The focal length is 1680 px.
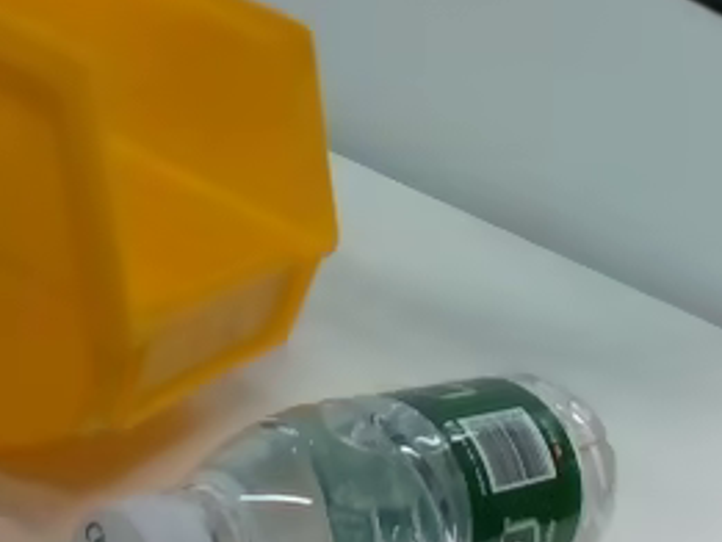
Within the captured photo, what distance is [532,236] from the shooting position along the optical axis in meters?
0.875

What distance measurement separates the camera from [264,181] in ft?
1.770

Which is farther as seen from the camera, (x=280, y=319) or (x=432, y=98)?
(x=432, y=98)

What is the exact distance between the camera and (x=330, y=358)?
2.029 ft

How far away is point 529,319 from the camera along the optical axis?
29.34 inches

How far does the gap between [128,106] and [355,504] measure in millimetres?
194

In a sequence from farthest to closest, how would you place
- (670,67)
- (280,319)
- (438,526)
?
1. (670,67)
2. (280,319)
3. (438,526)

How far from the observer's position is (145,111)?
54.9 cm

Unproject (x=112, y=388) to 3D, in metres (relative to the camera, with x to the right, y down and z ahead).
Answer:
(-0.063, 0.030, 0.429)

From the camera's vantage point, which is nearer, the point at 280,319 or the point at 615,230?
the point at 280,319

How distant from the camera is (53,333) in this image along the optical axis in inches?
16.88

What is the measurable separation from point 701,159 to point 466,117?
0.122 metres

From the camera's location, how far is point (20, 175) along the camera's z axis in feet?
1.383

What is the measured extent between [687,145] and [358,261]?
0.205 meters

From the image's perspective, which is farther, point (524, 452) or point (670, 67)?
point (670, 67)

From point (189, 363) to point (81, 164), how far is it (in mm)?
84

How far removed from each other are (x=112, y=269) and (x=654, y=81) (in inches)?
18.95

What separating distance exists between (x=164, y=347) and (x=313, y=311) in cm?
21.2

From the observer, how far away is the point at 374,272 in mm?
725

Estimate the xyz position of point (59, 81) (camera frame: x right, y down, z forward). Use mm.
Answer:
(-74, -46, 410)

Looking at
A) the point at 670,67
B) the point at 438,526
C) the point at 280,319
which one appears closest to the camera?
the point at 438,526

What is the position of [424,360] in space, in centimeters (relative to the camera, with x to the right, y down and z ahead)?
(2.4, 3.4, 65.0)

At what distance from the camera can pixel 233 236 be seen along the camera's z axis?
539 mm
